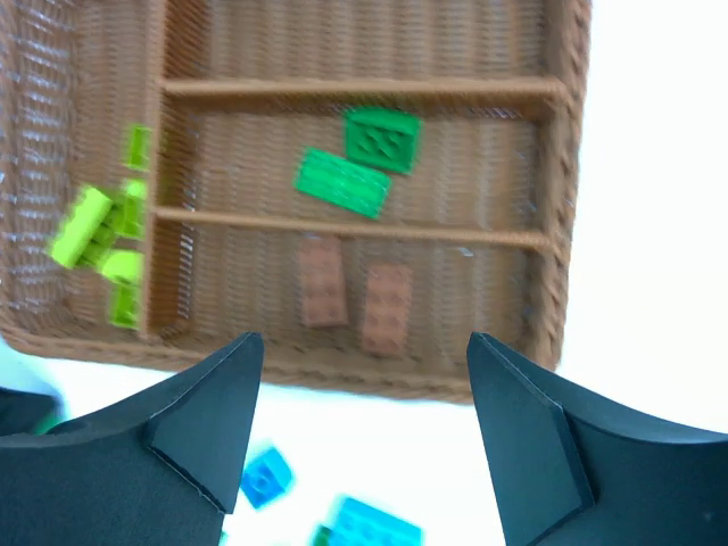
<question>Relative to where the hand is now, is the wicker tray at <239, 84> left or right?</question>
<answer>Left</answer>
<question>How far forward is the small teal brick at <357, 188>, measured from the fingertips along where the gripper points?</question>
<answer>0.177 m</answer>
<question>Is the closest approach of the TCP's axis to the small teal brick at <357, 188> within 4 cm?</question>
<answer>No</answer>
